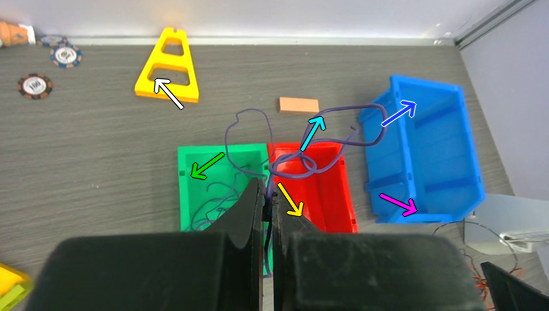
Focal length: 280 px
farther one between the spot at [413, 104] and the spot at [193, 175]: the spot at [413, 104]
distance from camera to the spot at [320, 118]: 0.53 m
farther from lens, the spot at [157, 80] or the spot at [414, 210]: the spot at [414, 210]
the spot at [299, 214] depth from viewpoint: 0.10 m
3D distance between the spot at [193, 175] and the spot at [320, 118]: 0.25 m
